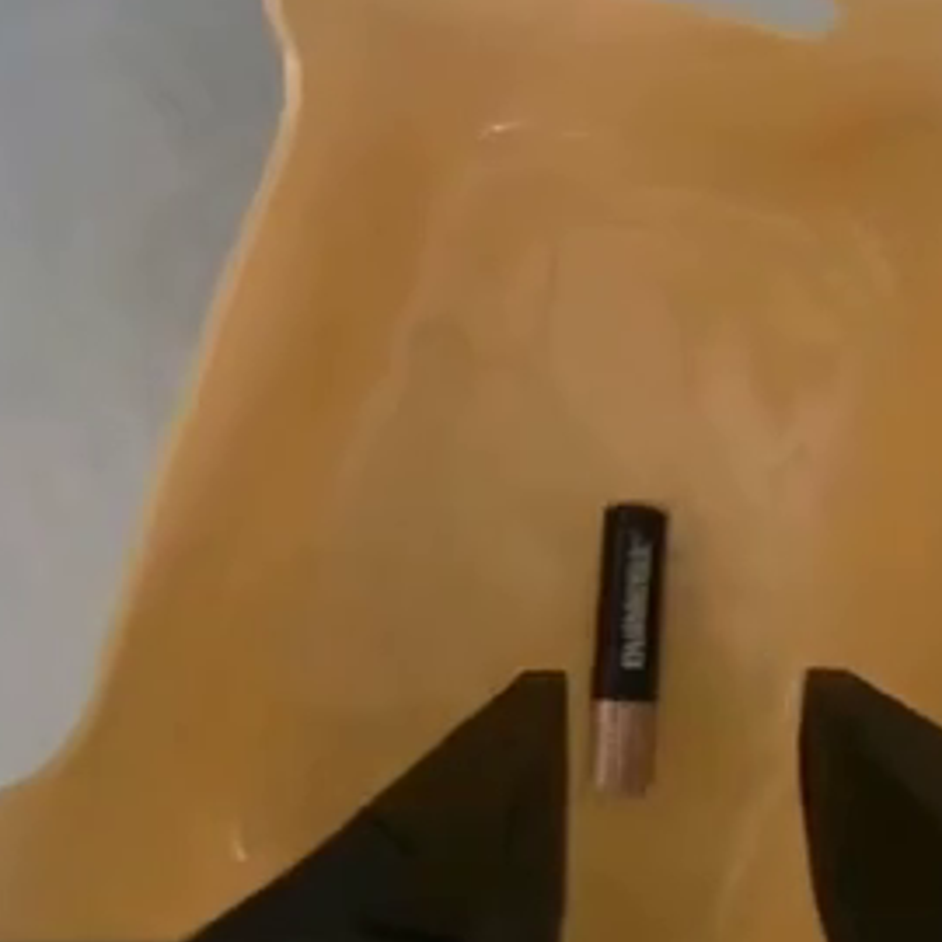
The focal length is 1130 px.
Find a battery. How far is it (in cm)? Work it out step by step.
Location: (633, 552)
Opposite edges: (618, 794), (635, 505)
Span in the image = sqrt((635 - 618)^2 + (794 - 505)^2) = 289 px
True span ≈ 4.4 cm
Distance from the camera = focal length * true span / span in the image = 1130 * 4.4 / 289 = 17.2 cm
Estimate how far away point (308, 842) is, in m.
0.174
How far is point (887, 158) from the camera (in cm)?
16.5
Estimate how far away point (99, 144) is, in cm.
19.5
